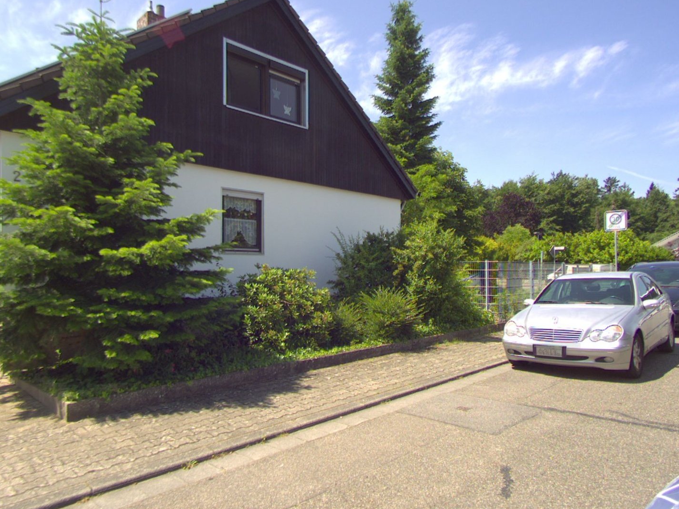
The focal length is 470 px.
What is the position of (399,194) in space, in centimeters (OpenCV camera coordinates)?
(163, -161, 1340)

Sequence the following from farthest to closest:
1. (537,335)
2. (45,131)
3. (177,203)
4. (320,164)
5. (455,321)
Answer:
(320,164), (455,321), (177,203), (537,335), (45,131)

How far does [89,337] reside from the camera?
200 inches

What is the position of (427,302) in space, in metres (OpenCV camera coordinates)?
(1.78, 0.94, 9.95)

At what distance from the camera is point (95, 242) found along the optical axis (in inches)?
204

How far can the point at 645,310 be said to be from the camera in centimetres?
744

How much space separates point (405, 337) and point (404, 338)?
0.08 m

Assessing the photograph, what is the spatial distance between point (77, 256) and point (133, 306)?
2.63 feet

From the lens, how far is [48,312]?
4.51 meters

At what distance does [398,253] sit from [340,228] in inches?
84.8

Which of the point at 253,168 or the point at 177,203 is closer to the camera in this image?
the point at 177,203

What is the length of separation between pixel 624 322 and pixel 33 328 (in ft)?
24.0

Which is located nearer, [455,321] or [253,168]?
[253,168]

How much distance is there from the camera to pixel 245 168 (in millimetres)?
9553

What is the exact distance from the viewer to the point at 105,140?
224 inches

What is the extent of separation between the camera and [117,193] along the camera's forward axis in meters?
5.60

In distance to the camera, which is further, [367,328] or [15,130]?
[367,328]

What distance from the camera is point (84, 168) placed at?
5.40 meters

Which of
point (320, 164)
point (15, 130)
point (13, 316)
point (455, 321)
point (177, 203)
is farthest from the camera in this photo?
point (320, 164)

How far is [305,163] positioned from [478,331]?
17.2ft

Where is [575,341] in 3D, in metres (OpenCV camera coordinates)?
(3.21, 1.16, 6.86)

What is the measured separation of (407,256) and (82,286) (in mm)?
6491

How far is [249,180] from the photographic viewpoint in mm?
9782
